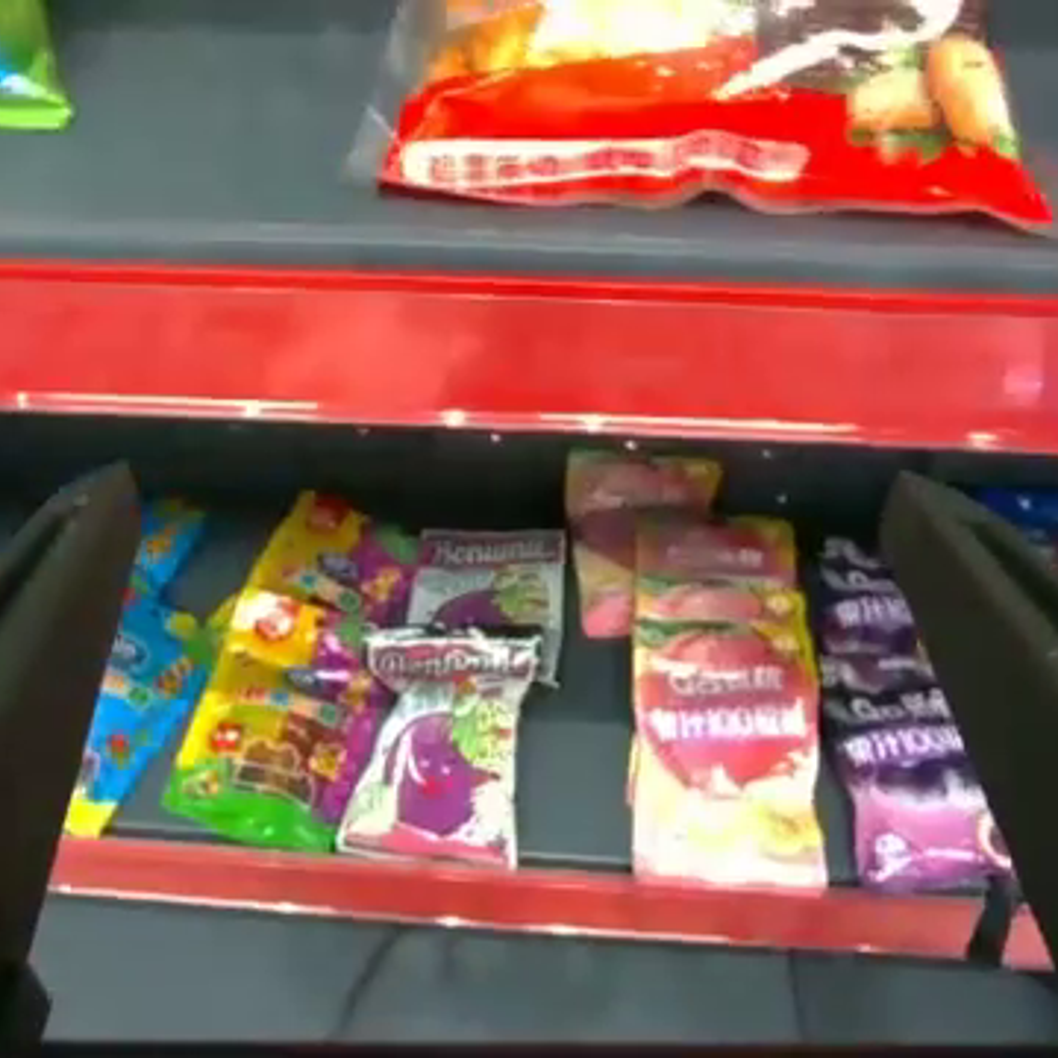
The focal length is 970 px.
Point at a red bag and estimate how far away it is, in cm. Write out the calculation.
Position in the image: (794, 104)
Opposite edges: (420, 85), (1010, 115)
Apparent span = √((1010 − 420)² + (115 − 85)²) = 591 px
True span ≈ 15.0 cm
Distance = focal length × true span ÷ apparent span = 970 × 15.0 ÷ 591 = 24.6 cm
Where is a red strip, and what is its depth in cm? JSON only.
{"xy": [174, 871], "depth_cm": 57.7}
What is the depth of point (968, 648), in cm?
10.9
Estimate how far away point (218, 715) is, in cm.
60.7
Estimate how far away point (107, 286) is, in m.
0.25
